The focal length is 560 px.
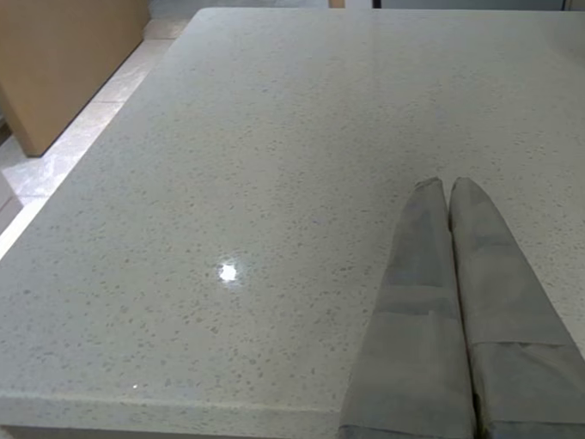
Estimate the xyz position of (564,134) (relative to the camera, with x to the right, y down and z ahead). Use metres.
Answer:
(0.247, -0.078, 0.478)

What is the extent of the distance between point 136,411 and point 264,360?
8.0 centimetres

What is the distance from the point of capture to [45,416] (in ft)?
1.231

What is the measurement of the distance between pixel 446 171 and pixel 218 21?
403mm

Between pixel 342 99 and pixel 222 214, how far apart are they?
7.40 inches

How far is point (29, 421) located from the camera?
38.2 centimetres

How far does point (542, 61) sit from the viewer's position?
1.885ft

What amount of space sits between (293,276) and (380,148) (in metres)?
0.161

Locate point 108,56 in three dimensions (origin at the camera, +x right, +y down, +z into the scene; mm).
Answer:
(-669, -608, 2242)

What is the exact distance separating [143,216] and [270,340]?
170 millimetres

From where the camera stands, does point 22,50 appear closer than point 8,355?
No

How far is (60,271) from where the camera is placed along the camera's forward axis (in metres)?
0.443

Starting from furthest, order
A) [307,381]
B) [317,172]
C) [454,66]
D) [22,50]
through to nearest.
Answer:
1. [22,50]
2. [454,66]
3. [317,172]
4. [307,381]

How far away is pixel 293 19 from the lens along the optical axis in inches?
27.96

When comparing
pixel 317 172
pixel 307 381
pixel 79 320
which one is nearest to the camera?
pixel 307 381

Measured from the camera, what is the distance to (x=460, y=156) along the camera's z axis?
0.475 meters

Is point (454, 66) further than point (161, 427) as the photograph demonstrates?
Yes

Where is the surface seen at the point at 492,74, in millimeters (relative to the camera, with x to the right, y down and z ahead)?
(210, -154, 564)

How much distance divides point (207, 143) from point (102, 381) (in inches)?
9.70

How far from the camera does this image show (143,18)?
2.540 meters

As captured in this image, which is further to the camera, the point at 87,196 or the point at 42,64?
the point at 42,64

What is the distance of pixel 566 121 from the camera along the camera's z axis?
1.615 feet

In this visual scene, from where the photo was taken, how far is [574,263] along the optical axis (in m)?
0.371
